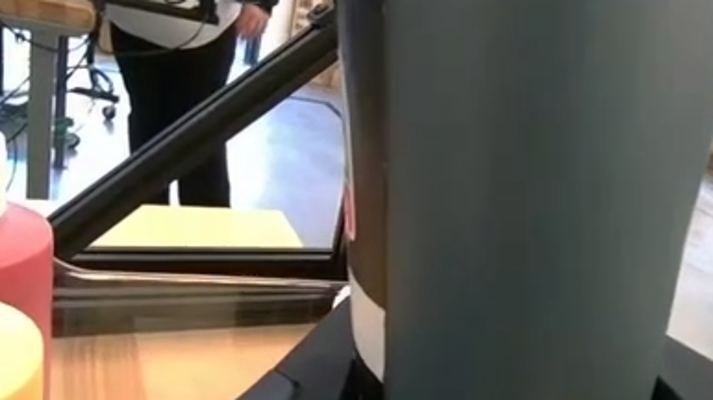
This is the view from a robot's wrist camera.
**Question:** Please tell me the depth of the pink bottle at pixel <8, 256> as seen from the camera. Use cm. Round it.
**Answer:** Approx. 18 cm

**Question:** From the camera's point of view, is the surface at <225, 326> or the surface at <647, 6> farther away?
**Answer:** The surface at <225, 326>

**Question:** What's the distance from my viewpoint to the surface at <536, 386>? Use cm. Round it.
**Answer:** Approx. 6 cm

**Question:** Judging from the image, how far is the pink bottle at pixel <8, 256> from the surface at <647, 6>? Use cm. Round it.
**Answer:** Approx. 18 cm

